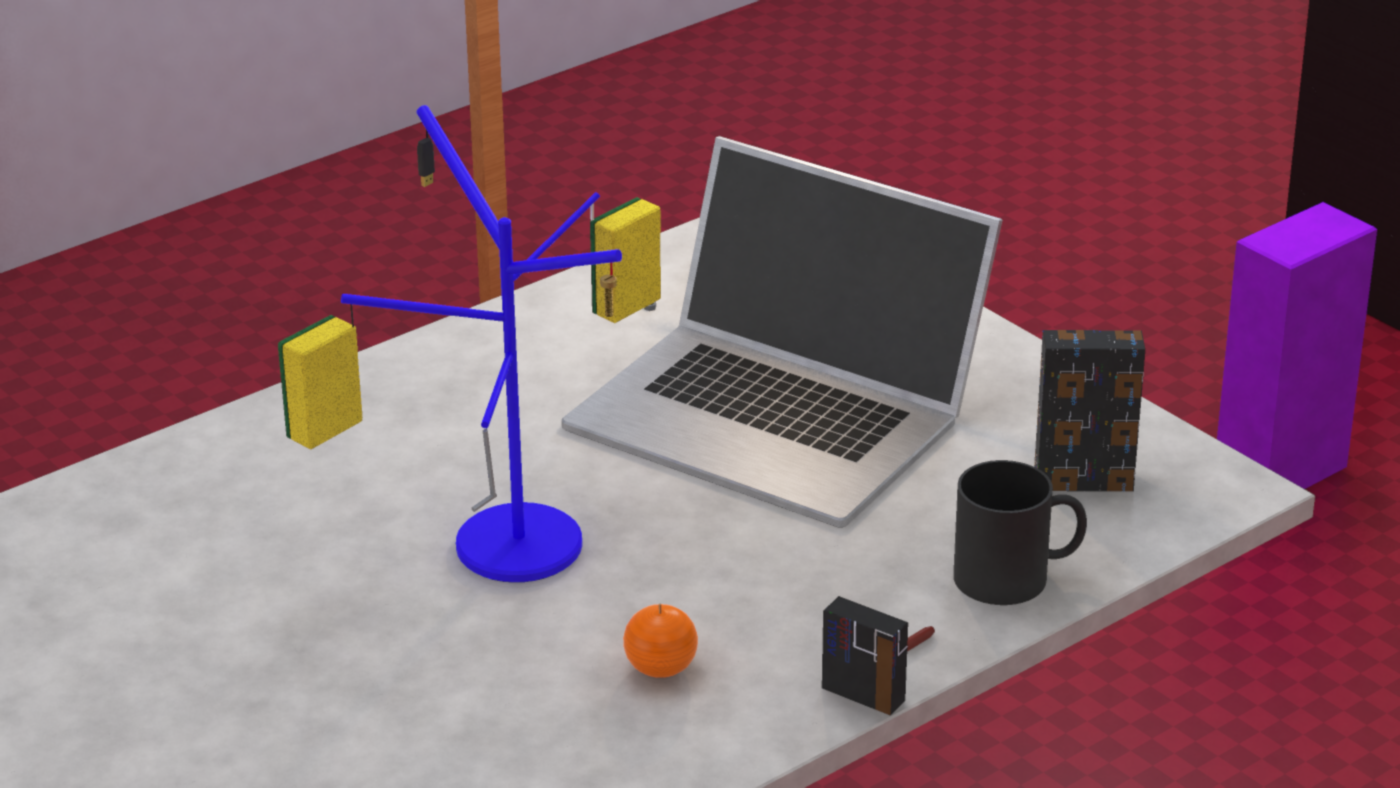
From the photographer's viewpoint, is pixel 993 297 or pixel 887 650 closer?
pixel 887 650

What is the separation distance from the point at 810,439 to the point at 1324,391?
1683mm

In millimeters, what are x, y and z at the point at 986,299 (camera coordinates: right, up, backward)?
(489, 161, -5223)

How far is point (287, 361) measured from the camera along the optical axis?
112.09 inches

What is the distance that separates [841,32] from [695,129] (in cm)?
51.1

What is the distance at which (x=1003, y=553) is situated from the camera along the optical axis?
291.9 centimetres

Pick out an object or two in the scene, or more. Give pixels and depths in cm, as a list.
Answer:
- sponge [636,262]: 296.2 cm
- box [864,655]: 279.0 cm

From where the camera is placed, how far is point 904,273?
3229 millimetres

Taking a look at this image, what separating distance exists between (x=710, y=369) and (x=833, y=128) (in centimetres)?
252.5

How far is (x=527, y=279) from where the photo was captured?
17.357ft

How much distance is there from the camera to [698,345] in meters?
3.339

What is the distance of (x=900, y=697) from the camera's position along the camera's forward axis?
9.229ft

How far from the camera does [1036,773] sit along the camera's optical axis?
4147 millimetres

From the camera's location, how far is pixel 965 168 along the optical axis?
5626 millimetres

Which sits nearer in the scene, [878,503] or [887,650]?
[887,650]

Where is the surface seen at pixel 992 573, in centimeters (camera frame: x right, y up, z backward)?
(28.0, -17.2, -293.3)

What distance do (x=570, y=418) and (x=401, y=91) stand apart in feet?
8.605

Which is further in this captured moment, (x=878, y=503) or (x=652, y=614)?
(x=878, y=503)
